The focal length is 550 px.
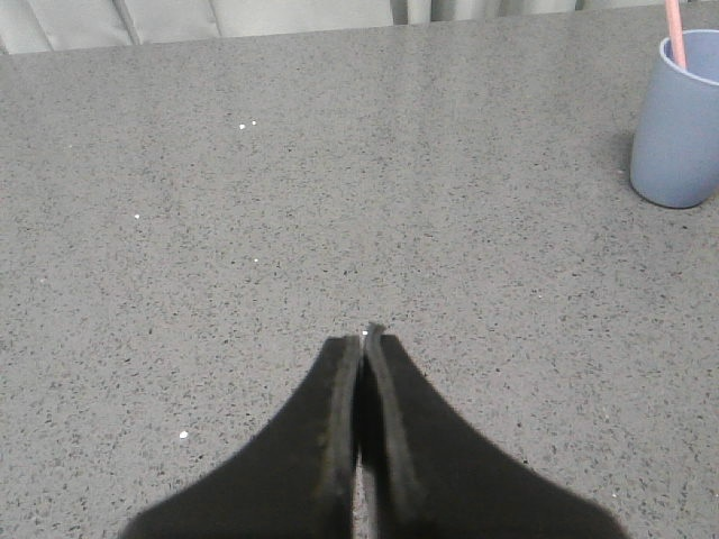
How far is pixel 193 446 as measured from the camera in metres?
0.288

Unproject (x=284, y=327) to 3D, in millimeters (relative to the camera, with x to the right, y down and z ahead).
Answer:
(-47, 51, 340)

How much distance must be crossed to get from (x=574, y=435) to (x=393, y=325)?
115 mm

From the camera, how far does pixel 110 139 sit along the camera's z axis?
1.603 ft

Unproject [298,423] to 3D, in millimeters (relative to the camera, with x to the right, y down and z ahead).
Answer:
(-9, 26, 81)

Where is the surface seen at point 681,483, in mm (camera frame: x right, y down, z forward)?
(155, 116, 269)

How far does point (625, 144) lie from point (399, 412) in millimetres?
447

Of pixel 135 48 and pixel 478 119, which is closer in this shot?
pixel 478 119

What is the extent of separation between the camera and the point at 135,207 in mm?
424

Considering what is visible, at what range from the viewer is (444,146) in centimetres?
46.7

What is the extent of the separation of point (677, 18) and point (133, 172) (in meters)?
0.412

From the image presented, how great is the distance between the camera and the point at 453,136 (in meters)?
0.477

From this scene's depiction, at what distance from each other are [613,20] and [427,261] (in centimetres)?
43.3

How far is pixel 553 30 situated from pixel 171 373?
53.2 cm

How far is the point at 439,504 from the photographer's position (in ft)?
0.201

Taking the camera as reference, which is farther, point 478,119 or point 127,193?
point 478,119

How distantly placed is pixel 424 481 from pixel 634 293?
12.95 inches

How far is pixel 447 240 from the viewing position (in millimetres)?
388

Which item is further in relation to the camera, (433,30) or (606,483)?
(433,30)

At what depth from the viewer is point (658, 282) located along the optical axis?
0.357 m

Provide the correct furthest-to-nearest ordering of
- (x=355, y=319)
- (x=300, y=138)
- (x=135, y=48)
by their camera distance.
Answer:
(x=135, y=48) > (x=300, y=138) > (x=355, y=319)

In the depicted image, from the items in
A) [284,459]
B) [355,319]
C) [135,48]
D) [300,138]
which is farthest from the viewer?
[135,48]

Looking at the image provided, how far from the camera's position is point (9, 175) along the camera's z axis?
45.7cm
